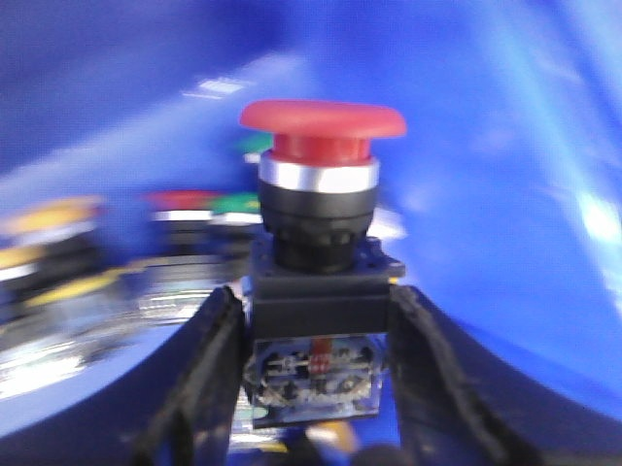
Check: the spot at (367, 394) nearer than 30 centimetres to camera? yep
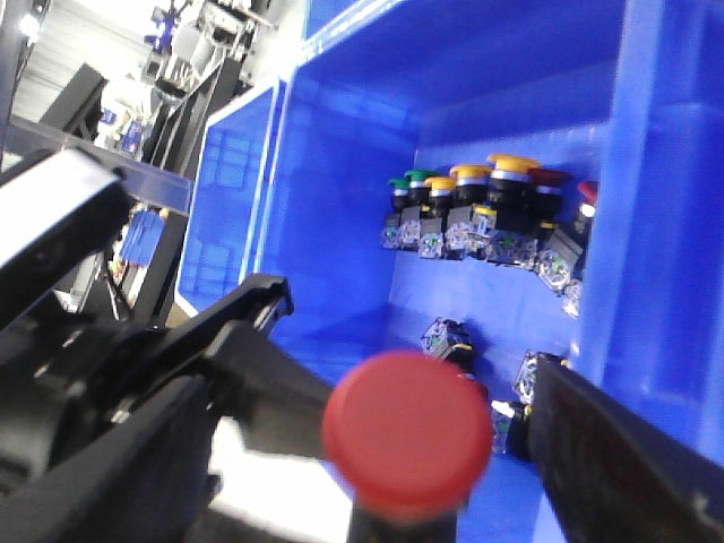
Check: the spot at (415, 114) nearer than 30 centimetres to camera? nope
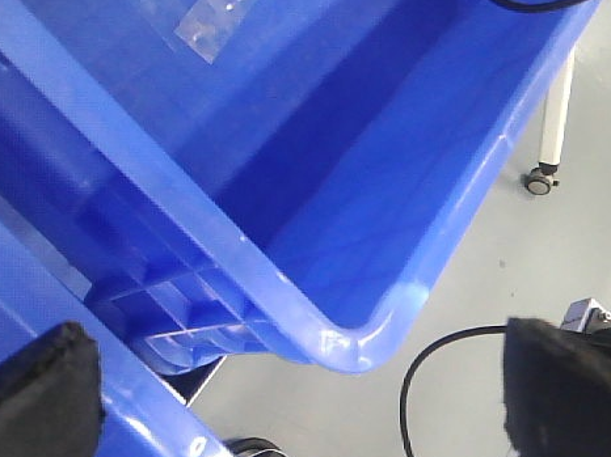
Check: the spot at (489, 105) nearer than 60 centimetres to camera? yep
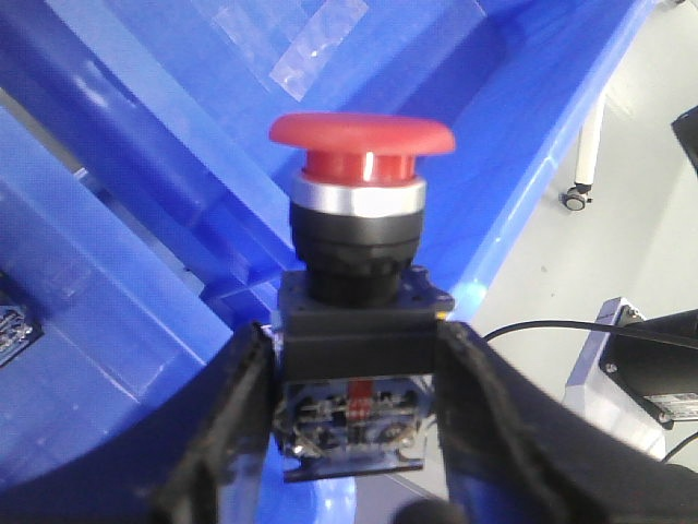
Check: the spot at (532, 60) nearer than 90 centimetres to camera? yep
